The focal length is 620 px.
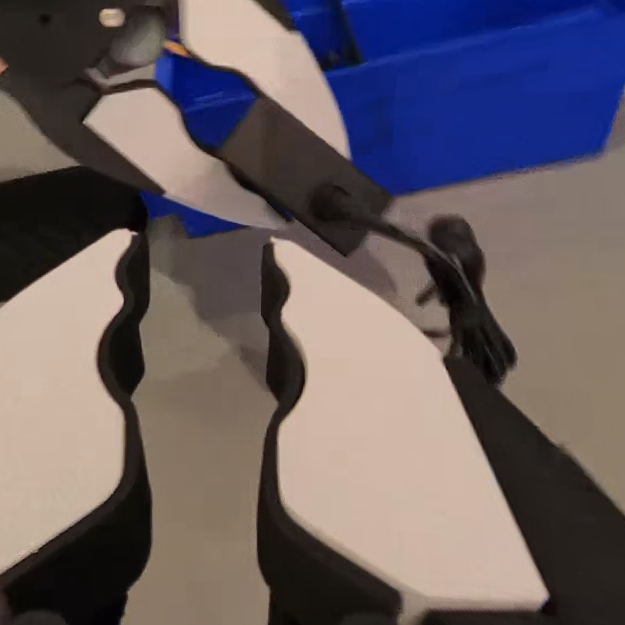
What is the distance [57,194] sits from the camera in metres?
0.444

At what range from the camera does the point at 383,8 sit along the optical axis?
1.681 ft

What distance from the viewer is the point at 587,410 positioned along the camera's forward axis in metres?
0.308

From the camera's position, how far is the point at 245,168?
18.9 centimetres
